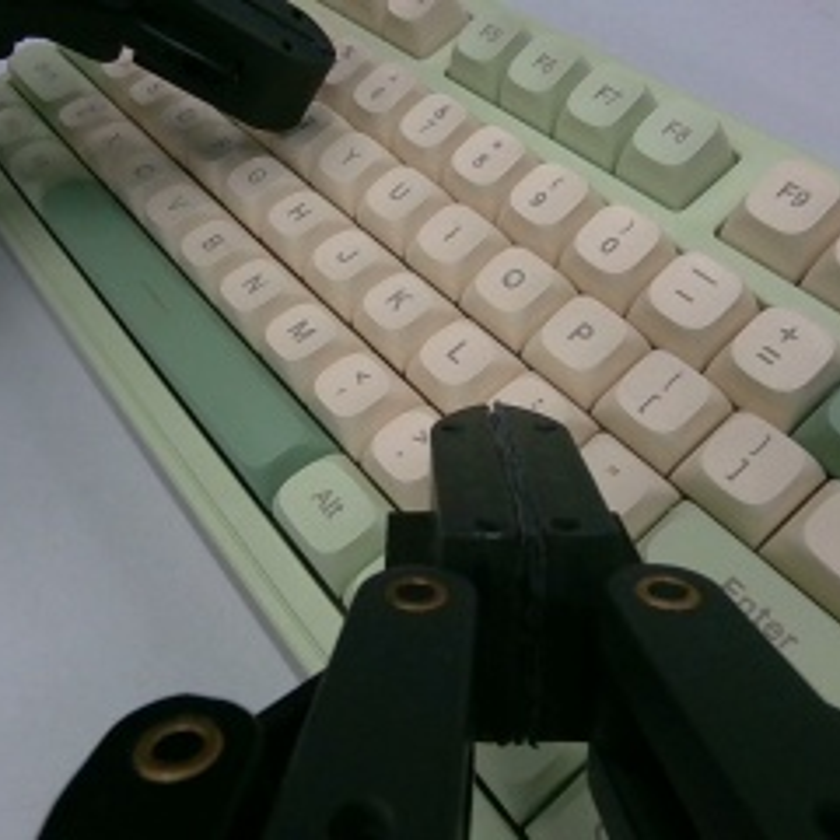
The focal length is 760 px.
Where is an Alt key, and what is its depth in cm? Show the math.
Location: (327, 509)
Edges: (301, 549), (374, 489)
Apparent size = sqrt((374 - 301)^2 + (549 - 489)^2) = 94 px
Actual size: about 1.7 cm
Depth = focal length * actual size / apparent size = 760 * 1.7 / 94 = 13.7 cm
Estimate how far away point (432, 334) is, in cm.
15.1
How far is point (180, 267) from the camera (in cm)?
18.1
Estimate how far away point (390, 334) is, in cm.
15.2
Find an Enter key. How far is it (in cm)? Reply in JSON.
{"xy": [768, 607], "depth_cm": 11.2}
